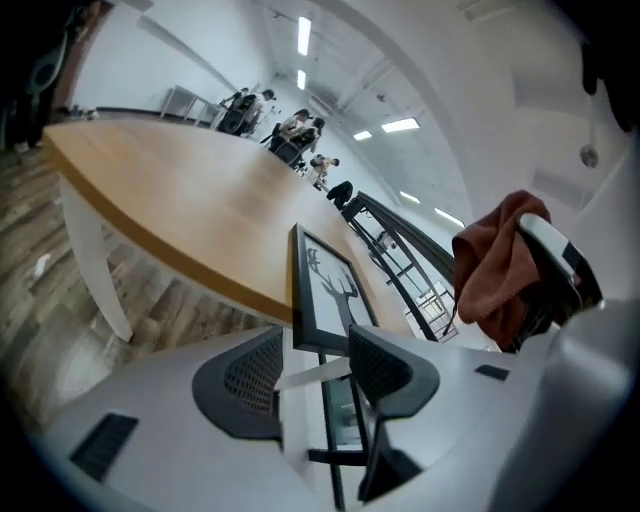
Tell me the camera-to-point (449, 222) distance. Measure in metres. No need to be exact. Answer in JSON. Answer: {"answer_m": 4.6}
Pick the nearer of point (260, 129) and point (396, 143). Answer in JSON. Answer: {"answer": "point (396, 143)"}
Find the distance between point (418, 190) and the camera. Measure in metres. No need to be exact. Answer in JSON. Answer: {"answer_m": 4.8}
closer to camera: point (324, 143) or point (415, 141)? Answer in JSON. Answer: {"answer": "point (415, 141)"}
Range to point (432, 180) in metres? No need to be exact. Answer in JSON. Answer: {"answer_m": 3.8}
